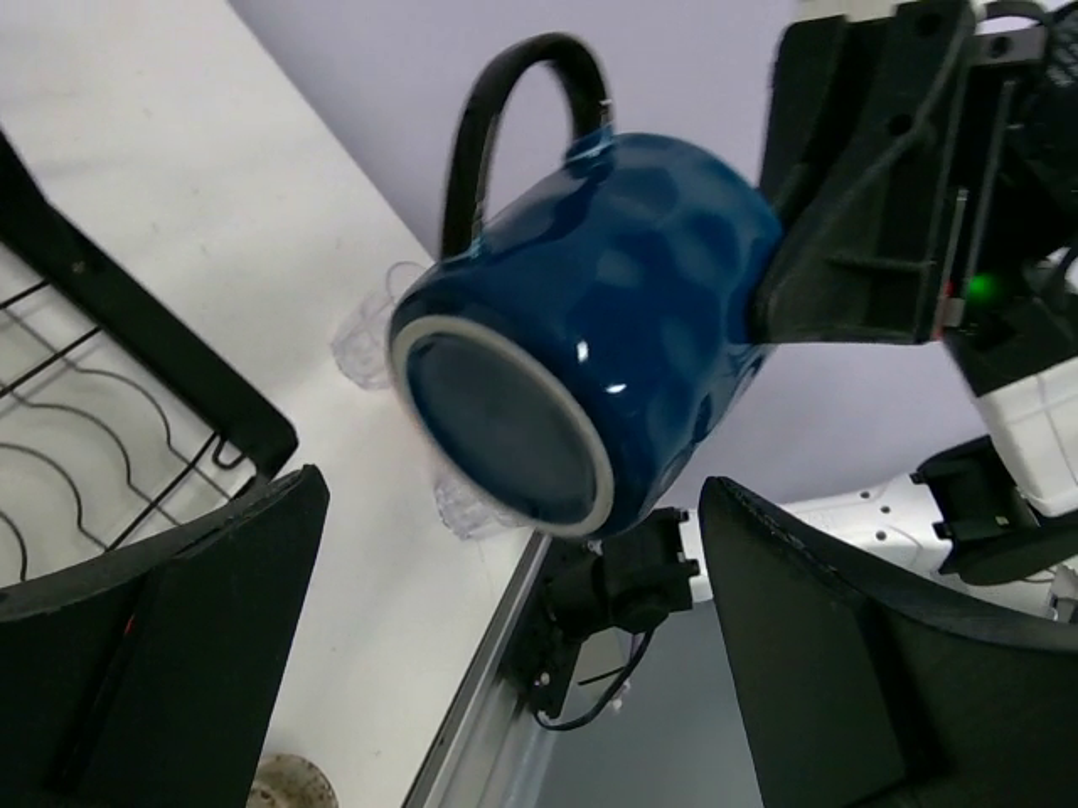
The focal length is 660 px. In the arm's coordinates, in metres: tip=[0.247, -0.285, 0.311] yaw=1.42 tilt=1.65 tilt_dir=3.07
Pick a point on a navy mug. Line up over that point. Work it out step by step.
Navy mug: pixel (570, 349)
Going straight down, the gripper lands at: (48, 770)
Gap right in the picture ≈ -0.013 m (measured in the arm's xy plane; from this camera angle, the point appears right of the landing spot)
Gap up in the picture ≈ 0.013 m
Picture right, in the arm's axes = (cos(yaw), sin(yaw)) = (cos(1.42), sin(1.42)) = (0.150, 0.989)
Picture up, in the arm's axes = (-sin(yaw), cos(yaw)) = (-0.989, 0.150)
Move = gap right × picture right + gap up × picture up = -0.013 × (0.150, 0.989) + 0.013 × (-0.989, 0.150) = (-0.015, -0.011) m
Target = tip + move = (0.247, -0.285) + (-0.015, -0.011) = (0.232, -0.296) m
Distance to move = √((-0.015)² + (-0.011)²) = 0.019 m
Already lined up (within 0.02 m)? 0.019 < 0.02, so yes
